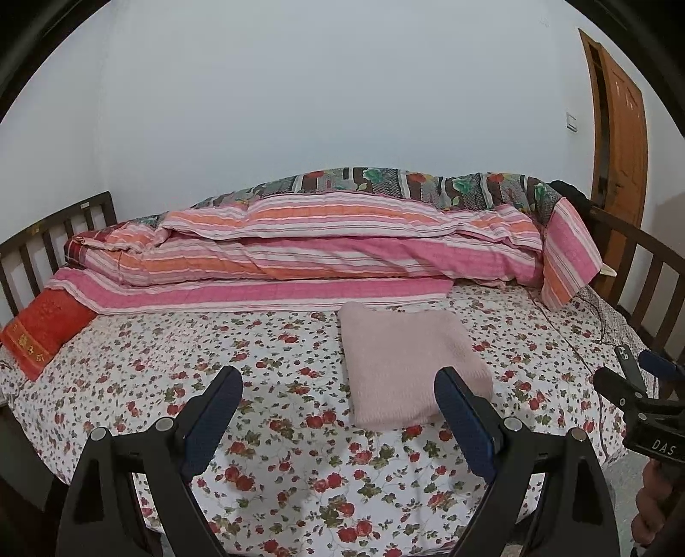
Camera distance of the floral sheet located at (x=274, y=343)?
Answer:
Roughly 19.1 inches
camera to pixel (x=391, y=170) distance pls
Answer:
Roughly 28.2 inches
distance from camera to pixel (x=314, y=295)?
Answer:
Roughly 24.3 inches
